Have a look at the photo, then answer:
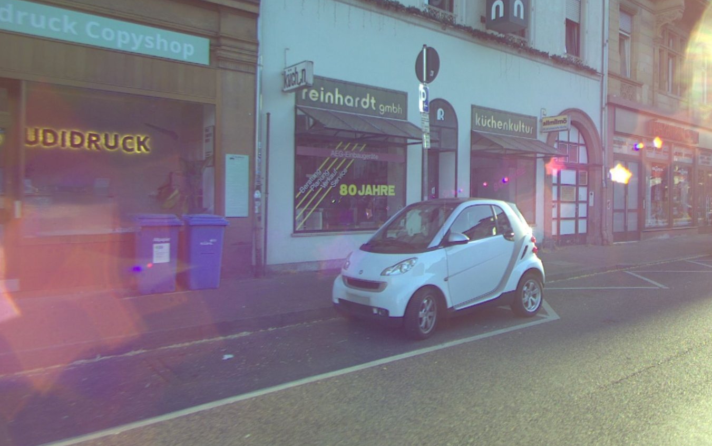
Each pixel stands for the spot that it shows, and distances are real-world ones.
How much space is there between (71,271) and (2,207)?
1.30 metres

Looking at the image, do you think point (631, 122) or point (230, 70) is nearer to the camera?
point (230, 70)

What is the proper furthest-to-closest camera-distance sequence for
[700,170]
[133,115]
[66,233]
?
[700,170]
[133,115]
[66,233]

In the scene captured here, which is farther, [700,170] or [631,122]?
[700,170]

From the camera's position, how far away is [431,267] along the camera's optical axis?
19.4ft

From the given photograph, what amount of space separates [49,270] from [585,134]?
14190mm

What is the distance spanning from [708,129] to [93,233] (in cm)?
2261

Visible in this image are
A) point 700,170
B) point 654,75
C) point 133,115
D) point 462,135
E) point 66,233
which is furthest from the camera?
point 700,170

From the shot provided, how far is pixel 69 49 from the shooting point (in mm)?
7472

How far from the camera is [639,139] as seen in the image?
17.3 m

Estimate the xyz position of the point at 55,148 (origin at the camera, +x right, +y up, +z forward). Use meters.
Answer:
(-5.66, 1.38, 10.48)

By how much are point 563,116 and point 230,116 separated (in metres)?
8.85

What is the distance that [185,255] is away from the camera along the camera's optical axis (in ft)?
27.3

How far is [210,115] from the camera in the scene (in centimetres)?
909

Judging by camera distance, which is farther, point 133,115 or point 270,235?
point 133,115

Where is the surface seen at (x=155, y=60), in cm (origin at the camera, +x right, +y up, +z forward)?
(-301, 237, 816)

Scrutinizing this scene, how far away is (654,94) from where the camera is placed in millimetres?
17776

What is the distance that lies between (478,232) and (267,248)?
155 inches

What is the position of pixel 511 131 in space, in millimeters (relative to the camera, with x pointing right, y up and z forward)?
(4054, 2270, 13183)

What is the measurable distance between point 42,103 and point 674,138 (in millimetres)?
19916

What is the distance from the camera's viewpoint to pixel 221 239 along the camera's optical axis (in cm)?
811

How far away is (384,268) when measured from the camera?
19.5 ft

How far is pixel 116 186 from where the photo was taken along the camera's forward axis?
36.5ft
